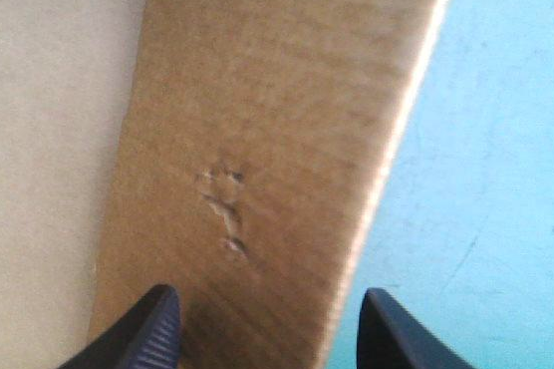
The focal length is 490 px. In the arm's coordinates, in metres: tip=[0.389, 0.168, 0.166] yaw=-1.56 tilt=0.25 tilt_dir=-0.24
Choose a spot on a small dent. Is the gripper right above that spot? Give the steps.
Small dent: pixel (223, 205)
Going straight down, the gripper lands at: (269, 321)
Gap right in the image ~ -0.012 m
Gap up in the image ~ 0.029 m
Image right, in the arm's axes = (cos(yaw), sin(yaw)) = (cos(-1.56), sin(-1.56)) = (0.011, -1.000)
Image up, in the arm's axes = (-sin(yaw), cos(yaw)) = (1.000, 0.011)
Move = gap right * image right + gap up * image up = -0.012 * (0.011, -1.000) + 0.029 * (1.000, 0.011) = (0.029, 0.012) m
New position = tip + move = (0.389, 0.168) + (0.029, 0.012) = (0.418, 0.180) m
Length of the move = sqrt(0.029**2 + 0.012**2) = 0.031 m
Lined up (within 0.02 m)? 0.031 >= 0.02, so no
